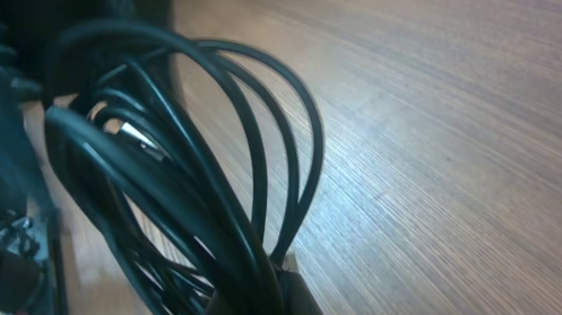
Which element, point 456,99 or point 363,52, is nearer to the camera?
point 456,99

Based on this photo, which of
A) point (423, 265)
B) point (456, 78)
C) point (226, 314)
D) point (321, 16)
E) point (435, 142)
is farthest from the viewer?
point (321, 16)

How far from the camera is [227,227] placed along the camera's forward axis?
8.3 centimetres

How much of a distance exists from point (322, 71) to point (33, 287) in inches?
17.44

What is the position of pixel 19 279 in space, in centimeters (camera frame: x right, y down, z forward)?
(-29.3, 13.7, 39.8)

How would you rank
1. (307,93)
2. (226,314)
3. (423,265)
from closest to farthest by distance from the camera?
(226,314)
(423,265)
(307,93)

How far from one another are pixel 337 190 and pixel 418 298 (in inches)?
4.98

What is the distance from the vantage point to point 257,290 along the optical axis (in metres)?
0.081

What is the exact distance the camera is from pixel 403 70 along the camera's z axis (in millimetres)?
441

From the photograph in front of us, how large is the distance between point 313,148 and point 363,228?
114 millimetres

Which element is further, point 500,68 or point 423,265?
point 500,68

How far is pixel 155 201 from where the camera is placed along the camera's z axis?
0.080 metres

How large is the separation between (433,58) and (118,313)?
18.05 inches

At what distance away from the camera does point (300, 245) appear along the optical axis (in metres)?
0.358

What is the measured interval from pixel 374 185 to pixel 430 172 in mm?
52

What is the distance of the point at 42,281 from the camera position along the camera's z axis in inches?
16.79

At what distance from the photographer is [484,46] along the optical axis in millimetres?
414

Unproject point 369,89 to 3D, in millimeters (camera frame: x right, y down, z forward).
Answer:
(105, -81, 443)

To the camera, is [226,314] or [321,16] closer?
[226,314]

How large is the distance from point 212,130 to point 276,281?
444mm

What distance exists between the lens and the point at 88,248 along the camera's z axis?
0.469 meters

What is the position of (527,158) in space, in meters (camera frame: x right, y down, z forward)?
(0.214, 0.001, 0.324)

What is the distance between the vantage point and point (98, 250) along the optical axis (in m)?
0.460
